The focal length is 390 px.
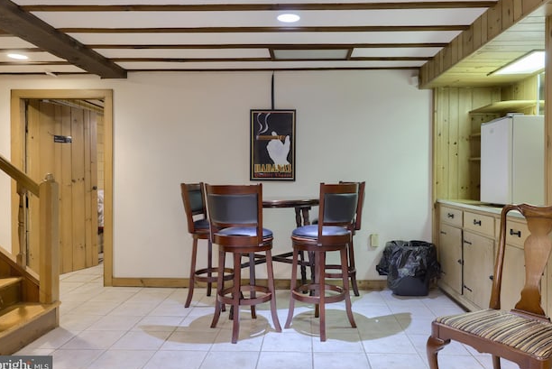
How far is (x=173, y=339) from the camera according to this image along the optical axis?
2.65 meters

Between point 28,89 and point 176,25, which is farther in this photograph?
point 28,89

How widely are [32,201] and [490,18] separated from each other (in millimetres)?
4530

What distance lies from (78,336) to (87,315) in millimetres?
448

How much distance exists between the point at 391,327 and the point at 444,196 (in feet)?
5.16

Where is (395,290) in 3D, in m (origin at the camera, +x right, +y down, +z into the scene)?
(1.09, 0.96, 3.56)

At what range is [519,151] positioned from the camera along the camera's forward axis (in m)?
2.76

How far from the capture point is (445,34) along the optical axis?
9.57ft

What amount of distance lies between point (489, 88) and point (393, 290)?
2.16 metres

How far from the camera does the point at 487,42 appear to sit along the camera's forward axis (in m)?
2.52

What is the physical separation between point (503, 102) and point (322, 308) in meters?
2.34

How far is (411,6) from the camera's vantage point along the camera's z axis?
2425 millimetres

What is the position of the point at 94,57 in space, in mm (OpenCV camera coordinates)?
(-1551, -1085, 3348)

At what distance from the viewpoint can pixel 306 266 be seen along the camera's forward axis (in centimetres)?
370

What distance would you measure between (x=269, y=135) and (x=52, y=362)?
2523 millimetres

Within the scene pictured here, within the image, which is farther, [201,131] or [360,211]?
[201,131]

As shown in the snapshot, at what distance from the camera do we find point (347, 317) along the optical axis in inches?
116

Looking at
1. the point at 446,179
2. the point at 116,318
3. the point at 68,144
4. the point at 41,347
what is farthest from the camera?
the point at 68,144

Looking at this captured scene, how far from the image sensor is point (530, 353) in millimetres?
1454

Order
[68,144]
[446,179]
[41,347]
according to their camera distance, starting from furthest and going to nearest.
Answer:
1. [68,144]
2. [446,179]
3. [41,347]

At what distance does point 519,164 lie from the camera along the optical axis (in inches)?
109

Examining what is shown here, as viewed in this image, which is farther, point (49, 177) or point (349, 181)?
point (349, 181)

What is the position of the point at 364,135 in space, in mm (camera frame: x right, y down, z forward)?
(882, -483, 3876)
